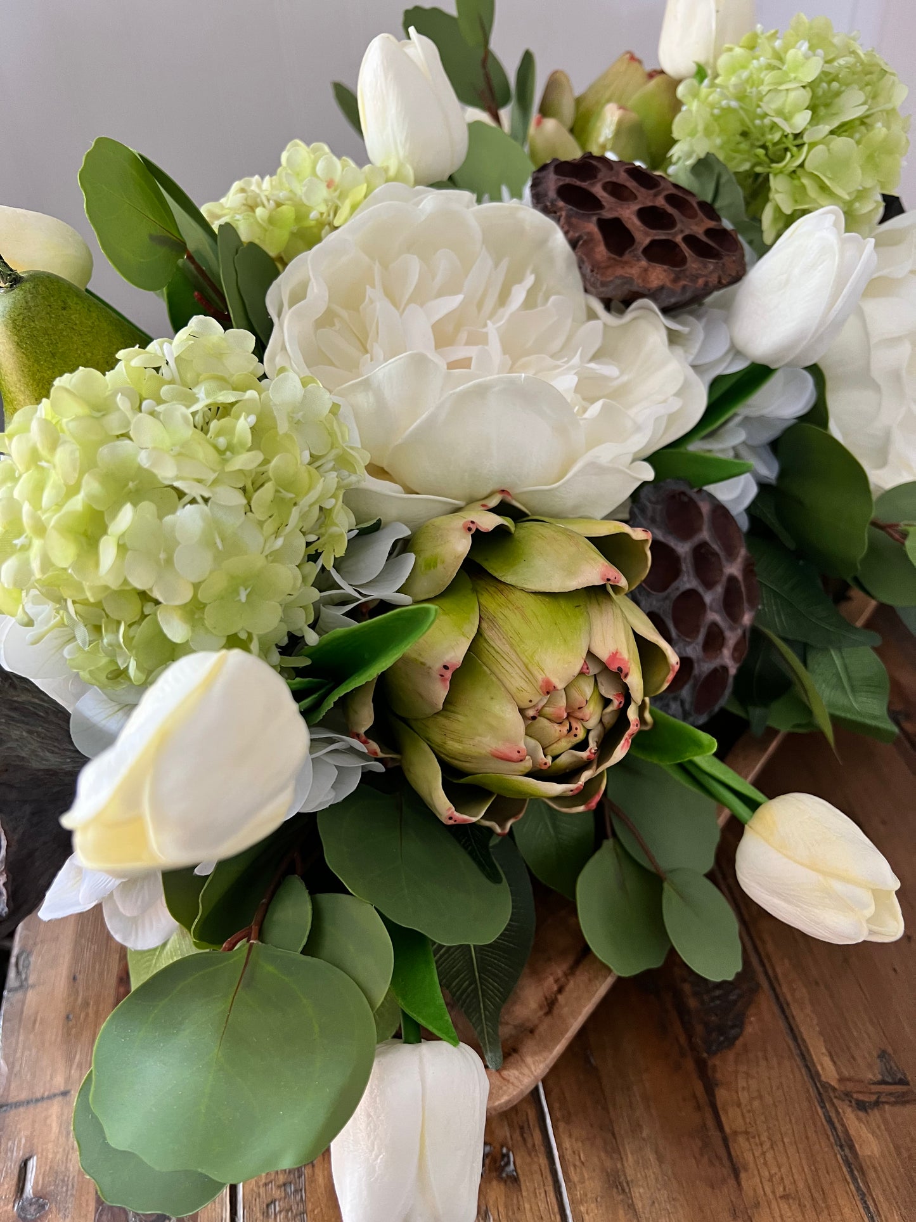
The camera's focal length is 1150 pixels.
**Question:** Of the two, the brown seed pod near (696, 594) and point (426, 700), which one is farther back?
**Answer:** The brown seed pod near (696, 594) is more distant.

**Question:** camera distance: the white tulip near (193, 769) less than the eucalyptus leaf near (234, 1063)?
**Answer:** Yep.

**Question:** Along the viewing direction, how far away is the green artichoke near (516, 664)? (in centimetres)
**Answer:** It's roughly 32.3 cm from the lens.

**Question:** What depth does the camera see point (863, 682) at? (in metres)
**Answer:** Approximately 0.456 m.

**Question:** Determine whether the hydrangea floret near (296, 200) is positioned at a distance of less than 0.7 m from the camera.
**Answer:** Yep.

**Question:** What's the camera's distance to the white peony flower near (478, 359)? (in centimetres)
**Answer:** The white peony flower near (478, 359) sits about 36.4 cm away.

